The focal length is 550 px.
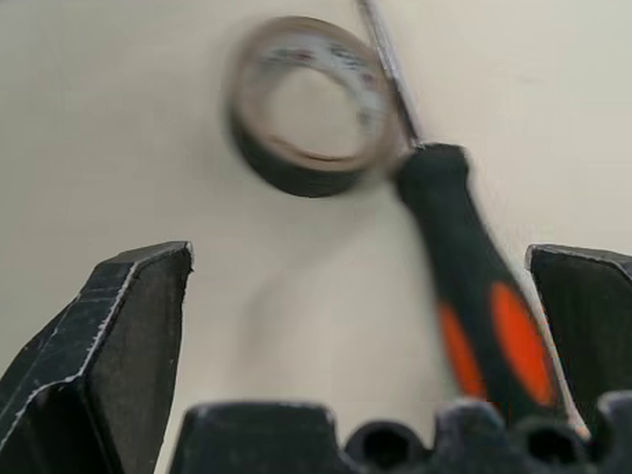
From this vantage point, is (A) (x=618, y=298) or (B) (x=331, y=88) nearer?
(A) (x=618, y=298)

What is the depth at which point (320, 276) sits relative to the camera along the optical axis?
6.21 inches

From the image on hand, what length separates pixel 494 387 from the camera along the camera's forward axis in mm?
138

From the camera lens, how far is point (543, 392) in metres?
0.135

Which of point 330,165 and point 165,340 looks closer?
point 165,340

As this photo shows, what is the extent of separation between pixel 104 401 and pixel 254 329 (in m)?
0.084

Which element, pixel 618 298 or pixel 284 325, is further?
pixel 284 325

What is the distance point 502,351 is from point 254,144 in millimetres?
87

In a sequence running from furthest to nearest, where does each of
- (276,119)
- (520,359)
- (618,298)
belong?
(276,119)
(520,359)
(618,298)

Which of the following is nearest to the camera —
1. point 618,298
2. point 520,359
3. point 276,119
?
point 618,298

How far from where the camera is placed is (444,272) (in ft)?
0.494

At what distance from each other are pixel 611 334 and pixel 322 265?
91mm

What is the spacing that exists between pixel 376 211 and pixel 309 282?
0.032 metres

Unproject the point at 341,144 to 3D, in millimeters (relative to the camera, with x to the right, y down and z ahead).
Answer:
(8, -28, 167)

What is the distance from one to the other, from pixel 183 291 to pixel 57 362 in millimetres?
42

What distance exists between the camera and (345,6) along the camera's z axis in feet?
0.612

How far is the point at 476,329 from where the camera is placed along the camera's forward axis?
143 mm

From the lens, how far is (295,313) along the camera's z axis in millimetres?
151

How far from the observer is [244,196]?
0.161 metres

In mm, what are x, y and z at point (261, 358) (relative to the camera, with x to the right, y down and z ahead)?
(-14, 31, 143)

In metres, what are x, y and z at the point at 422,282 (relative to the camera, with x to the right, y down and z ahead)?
(0.032, 0.013, 0.165)

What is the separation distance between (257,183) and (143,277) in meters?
0.090

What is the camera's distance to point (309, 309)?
6.01 inches
